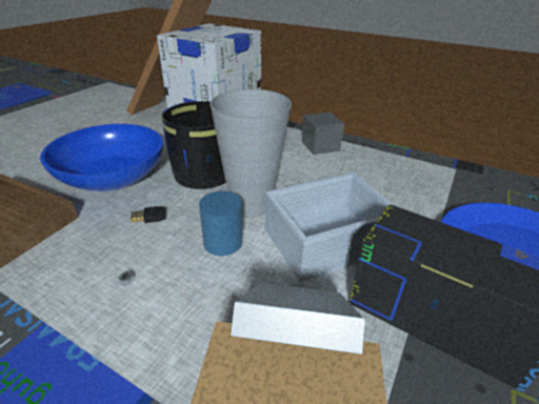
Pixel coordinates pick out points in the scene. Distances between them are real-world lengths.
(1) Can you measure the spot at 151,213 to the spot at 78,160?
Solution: 14.0 centimeters
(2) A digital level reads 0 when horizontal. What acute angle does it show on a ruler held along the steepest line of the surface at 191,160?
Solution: 88 degrees
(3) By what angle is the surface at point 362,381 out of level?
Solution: 0 degrees
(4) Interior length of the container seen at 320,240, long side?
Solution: 8.4 centimeters
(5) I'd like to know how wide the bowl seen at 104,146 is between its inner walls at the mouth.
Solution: 11.5 centimeters
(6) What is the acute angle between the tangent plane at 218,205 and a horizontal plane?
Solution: 0 degrees
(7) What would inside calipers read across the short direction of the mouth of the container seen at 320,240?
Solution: 6.2 centimeters
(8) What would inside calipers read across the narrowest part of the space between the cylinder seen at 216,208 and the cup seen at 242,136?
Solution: 1.9 centimeters
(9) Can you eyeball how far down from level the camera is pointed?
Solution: 35 degrees
